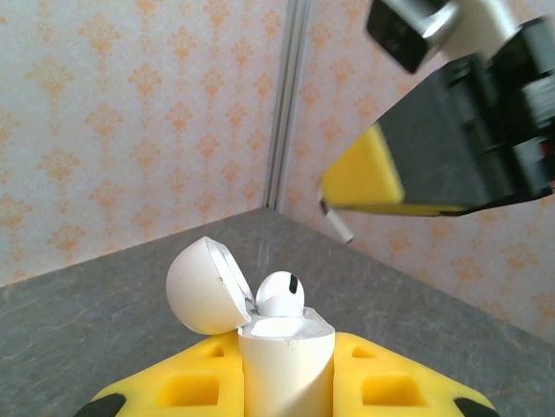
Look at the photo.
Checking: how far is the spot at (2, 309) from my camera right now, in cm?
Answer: Approx. 49.4 centimeters.
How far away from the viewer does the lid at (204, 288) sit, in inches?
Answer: Approx. 2.9 inches.
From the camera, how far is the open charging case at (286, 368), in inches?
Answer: Approx. 2.8 inches.
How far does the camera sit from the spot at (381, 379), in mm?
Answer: Approx. 68 millimeters.
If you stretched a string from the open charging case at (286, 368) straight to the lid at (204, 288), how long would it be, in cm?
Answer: Approx. 2.2 centimeters.
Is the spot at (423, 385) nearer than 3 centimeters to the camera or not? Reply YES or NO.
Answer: NO.
